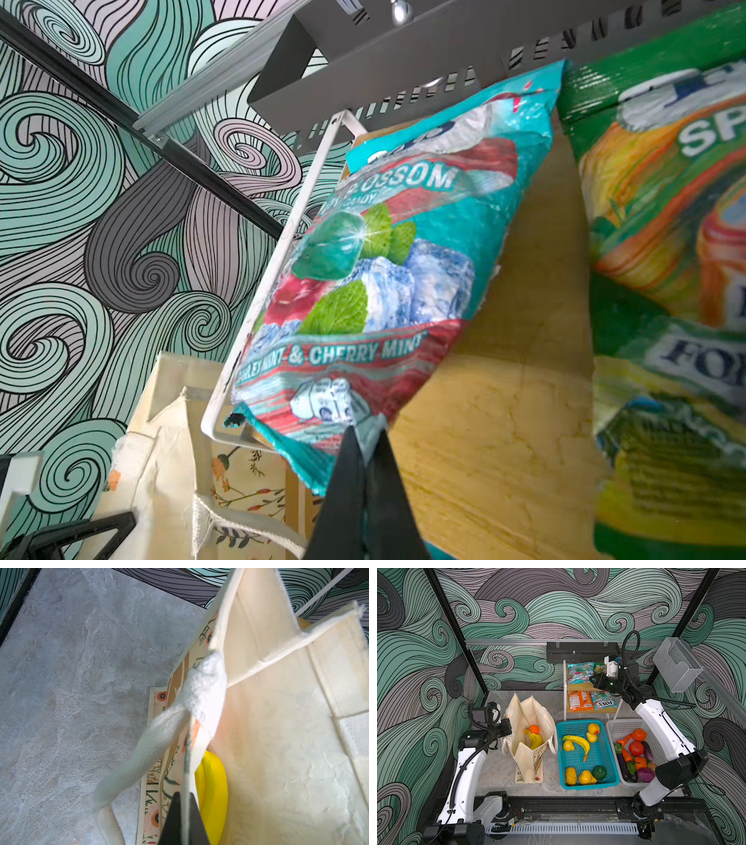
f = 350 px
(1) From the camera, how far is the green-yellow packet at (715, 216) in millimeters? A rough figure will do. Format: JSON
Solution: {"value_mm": 81}
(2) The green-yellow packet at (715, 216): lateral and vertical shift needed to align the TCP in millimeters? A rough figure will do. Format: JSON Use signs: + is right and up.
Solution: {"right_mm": 82, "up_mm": 56}
